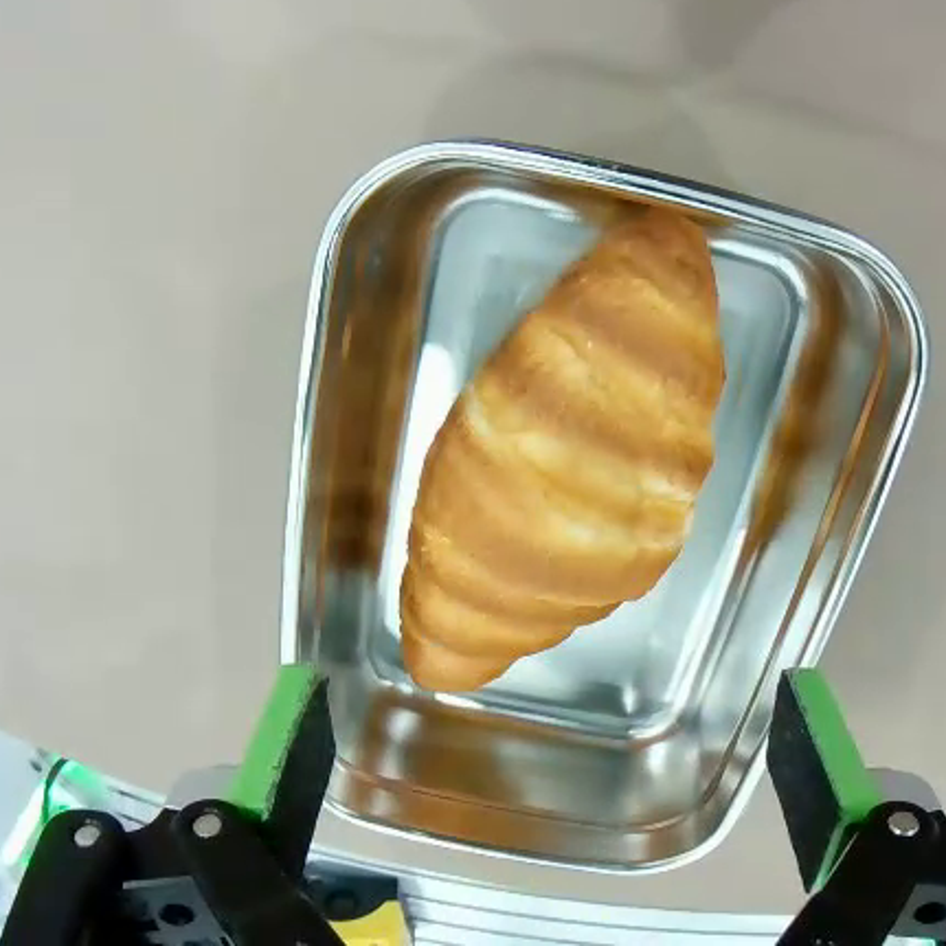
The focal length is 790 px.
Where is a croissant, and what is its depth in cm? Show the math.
Position in the image: (569, 453)
Opposite edges: (448, 413), (697, 499)
Apparent size = sqrt((697 - 448)**2 + (499 - 413)**2) = 263 px
Physical size ~ 6.3 cm
Distance = focal length * physical size / apparent size = 790 * 6.3 / 263 = 18.9 cm
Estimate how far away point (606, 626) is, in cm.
24.2
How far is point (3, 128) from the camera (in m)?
0.190
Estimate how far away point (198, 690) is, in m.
0.268
